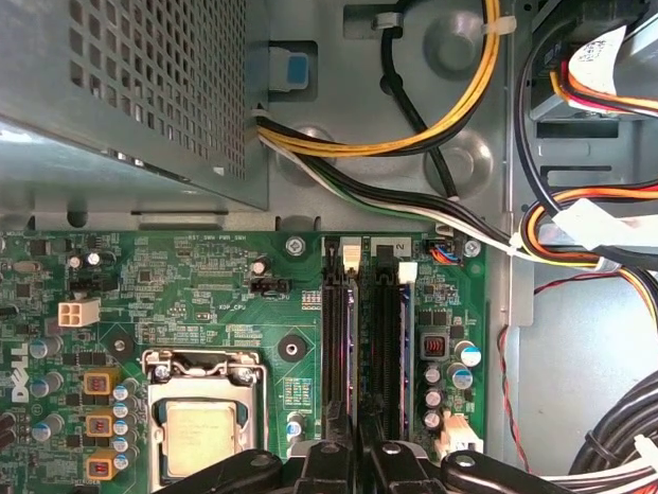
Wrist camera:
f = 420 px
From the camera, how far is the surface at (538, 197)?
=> 11.7 centimetres
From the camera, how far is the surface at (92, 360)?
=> 18.0 centimetres
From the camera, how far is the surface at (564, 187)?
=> 17.4 centimetres
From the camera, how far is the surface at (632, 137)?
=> 17.3 centimetres
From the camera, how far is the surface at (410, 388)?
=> 15.9 centimetres
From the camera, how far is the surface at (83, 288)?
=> 17.0 centimetres
